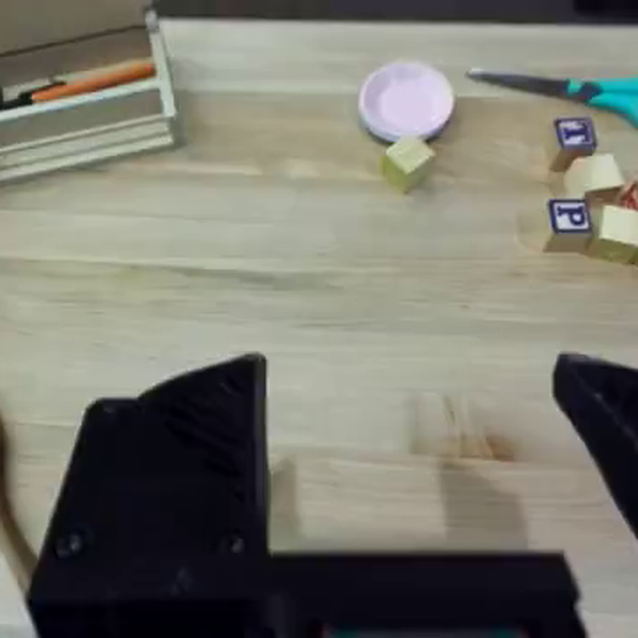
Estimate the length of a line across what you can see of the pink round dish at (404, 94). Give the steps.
Physical size ≈ 7.9 cm
Edge pixels: (360, 101), (452, 101)
Size in the image = 452 - 360 = 92 px
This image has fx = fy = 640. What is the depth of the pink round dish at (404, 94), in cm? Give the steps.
Depth = focal length · physical size / size in the image = 640 · 7.9 / 92 = 55.0 cm
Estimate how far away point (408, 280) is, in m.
0.51
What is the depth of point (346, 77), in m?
0.59
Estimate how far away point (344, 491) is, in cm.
44.4
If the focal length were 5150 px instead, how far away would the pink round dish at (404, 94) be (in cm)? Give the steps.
Depth = focal length · physical size / size in the image = 5150 · 7.9 / 92 = 442.2 cm
